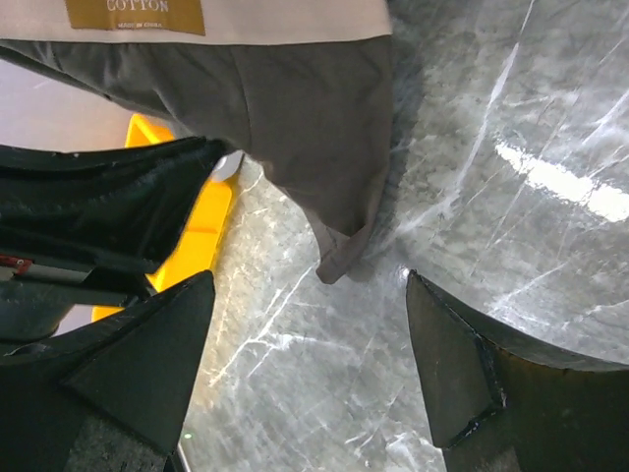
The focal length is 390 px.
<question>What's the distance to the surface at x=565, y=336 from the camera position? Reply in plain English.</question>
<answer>It's roughly 0.187 metres from the lens.</answer>
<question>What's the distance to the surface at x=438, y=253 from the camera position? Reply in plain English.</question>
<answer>It's roughly 0.241 metres from the lens.</answer>
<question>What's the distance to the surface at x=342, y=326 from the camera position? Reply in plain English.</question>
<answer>It's roughly 0.300 metres from the lens.</answer>
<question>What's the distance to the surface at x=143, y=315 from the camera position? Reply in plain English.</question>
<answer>It's roughly 0.097 metres from the lens.</answer>
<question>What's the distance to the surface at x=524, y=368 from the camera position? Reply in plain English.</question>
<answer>It's roughly 0.062 metres from the lens.</answer>
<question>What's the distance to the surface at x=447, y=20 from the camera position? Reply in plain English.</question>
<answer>It's roughly 0.245 metres from the lens.</answer>
